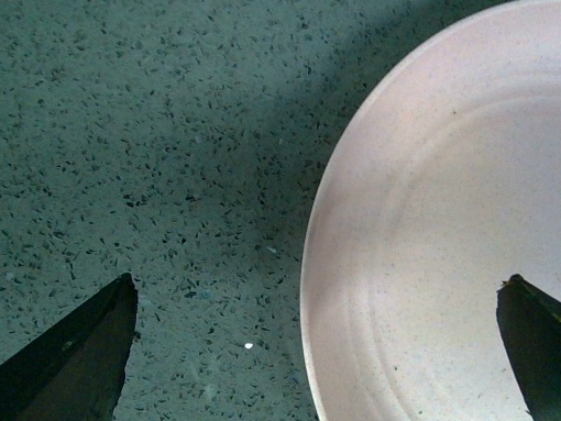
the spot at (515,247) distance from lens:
18 cm
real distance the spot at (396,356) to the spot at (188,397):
8 cm
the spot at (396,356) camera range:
17 cm
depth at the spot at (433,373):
17 cm
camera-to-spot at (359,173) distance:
16 cm
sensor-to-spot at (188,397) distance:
16 cm
